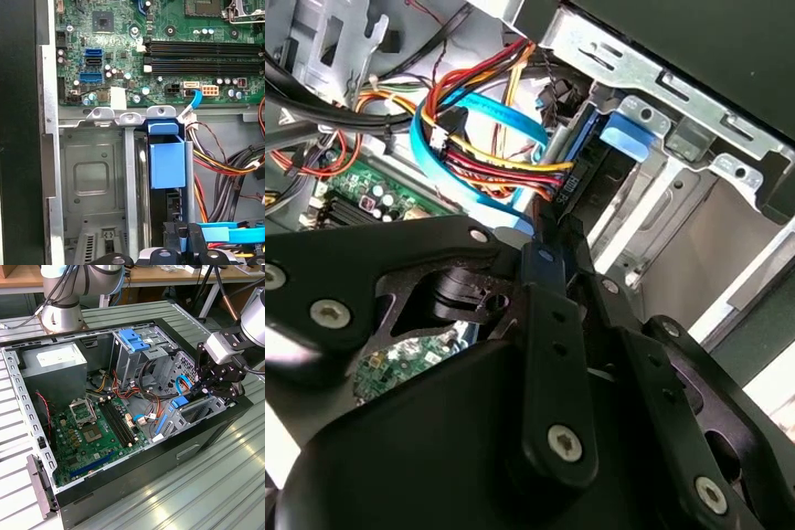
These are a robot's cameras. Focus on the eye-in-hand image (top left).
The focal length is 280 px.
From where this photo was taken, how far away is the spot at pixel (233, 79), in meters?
about 0.310 meters
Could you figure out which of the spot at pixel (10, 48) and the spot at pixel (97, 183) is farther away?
the spot at pixel (97, 183)
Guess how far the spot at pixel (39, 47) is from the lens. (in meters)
about 0.146 meters
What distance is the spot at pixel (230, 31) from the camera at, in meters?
about 0.317 meters
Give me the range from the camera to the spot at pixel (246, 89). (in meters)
about 0.322 meters
